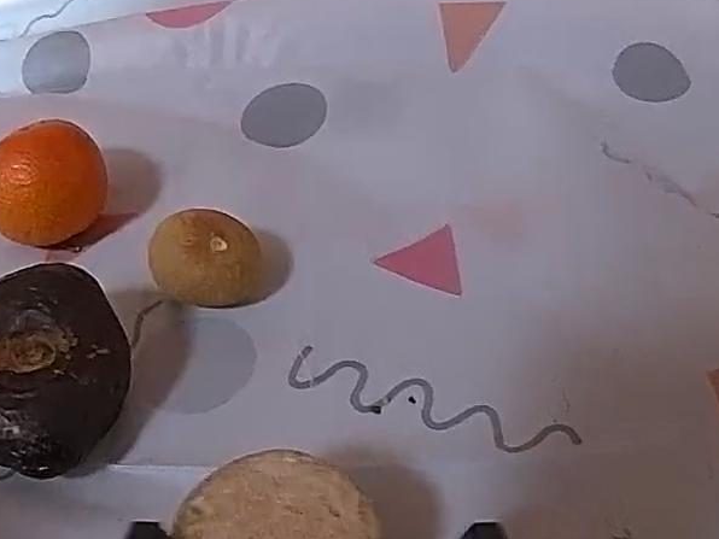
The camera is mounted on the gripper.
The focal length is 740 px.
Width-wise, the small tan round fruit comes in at 3.1 cm.
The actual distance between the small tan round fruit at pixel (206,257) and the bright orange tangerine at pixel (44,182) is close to 5.7 cm.
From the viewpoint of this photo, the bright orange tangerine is 19.8 cm away.
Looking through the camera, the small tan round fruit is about 18.4 cm away.
